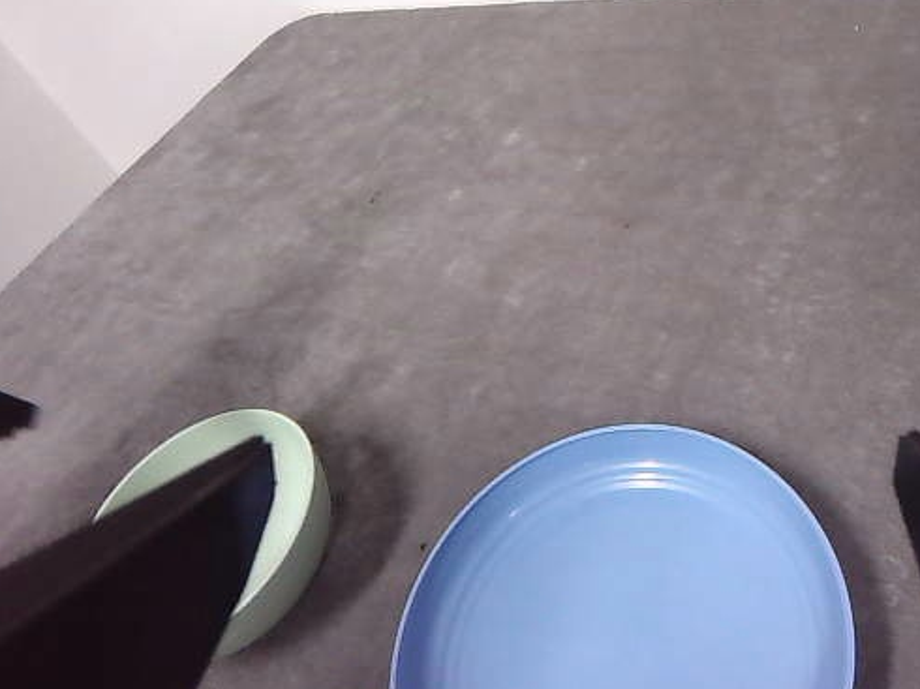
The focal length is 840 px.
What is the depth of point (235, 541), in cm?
11.1
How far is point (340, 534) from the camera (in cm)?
46.4
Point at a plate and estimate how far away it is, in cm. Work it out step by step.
Location: (626, 581)
Opposite edges: (423, 567), (840, 567)
Size in the image = 840 - 423 = 417 px
Actual size ≈ 18.9 cm
Depth = focal length * actual size / size in the image = 840 * 18.9 / 417 = 38.1 cm
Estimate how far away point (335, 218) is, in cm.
68.2
